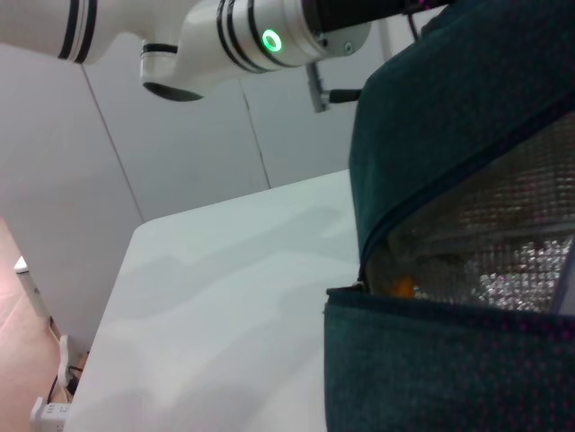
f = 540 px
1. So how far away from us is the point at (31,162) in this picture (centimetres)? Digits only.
142.4
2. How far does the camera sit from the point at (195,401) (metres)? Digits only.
0.378
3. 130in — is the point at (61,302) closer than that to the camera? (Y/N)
Y
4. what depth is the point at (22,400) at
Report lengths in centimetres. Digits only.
162.8
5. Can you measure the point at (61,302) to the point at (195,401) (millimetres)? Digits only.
1420
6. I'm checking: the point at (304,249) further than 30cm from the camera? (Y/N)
Y
